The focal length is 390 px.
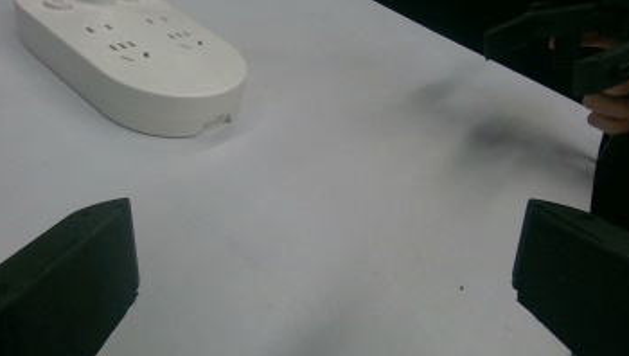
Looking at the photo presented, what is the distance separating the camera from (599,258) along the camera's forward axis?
72mm

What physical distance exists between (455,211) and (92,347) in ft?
0.821

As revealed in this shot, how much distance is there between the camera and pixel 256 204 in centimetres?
22.0

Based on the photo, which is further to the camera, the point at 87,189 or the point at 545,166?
the point at 545,166

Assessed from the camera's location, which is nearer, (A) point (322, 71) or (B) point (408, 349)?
(B) point (408, 349)

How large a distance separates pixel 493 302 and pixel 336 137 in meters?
0.150

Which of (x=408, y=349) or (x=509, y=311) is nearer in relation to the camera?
(x=408, y=349)

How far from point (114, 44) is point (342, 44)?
26.0 cm

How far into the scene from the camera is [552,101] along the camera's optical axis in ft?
1.649

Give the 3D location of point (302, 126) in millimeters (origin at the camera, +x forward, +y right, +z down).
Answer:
(291, -9, -38)

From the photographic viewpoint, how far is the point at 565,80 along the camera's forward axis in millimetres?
578

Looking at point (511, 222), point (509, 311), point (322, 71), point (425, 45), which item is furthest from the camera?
point (425, 45)

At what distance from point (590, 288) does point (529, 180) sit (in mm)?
298

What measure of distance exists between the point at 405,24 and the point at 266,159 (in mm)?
394

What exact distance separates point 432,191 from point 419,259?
0.230ft

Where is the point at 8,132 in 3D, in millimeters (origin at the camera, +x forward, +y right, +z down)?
(198, -164, -25)

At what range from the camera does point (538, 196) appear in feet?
1.066

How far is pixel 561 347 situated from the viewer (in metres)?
0.214

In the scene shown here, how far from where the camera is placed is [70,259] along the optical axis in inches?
2.48

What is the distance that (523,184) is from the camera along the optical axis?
0.333 metres

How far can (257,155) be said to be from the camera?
251 mm

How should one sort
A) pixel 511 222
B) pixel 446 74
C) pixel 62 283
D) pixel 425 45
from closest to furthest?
pixel 62 283
pixel 511 222
pixel 446 74
pixel 425 45

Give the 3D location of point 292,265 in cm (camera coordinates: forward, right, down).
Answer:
(19.8, -1.2, 4.4)
